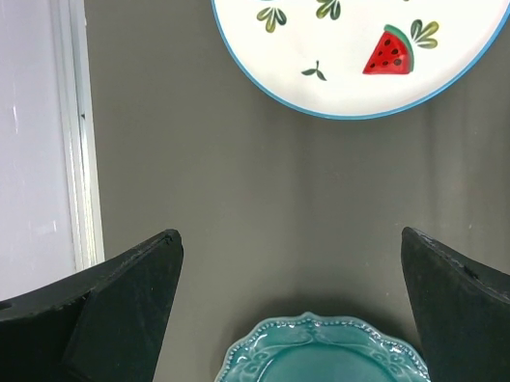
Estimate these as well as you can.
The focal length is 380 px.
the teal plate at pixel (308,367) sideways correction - 0.7 inches right
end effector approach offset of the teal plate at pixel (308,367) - 0.4 inches
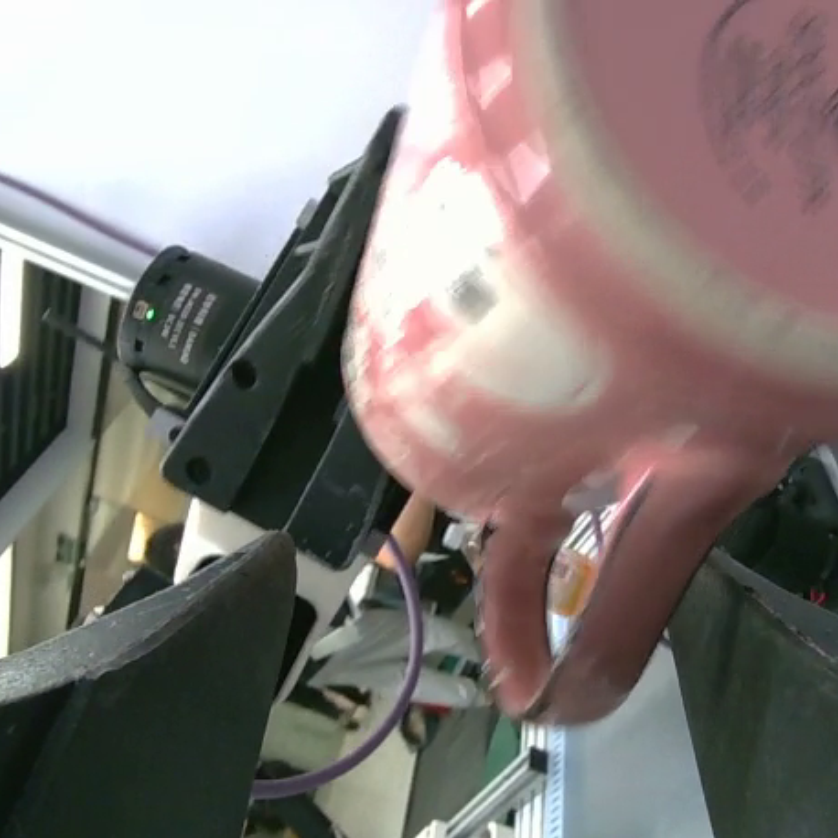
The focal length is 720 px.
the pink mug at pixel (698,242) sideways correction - 0.9 inches right
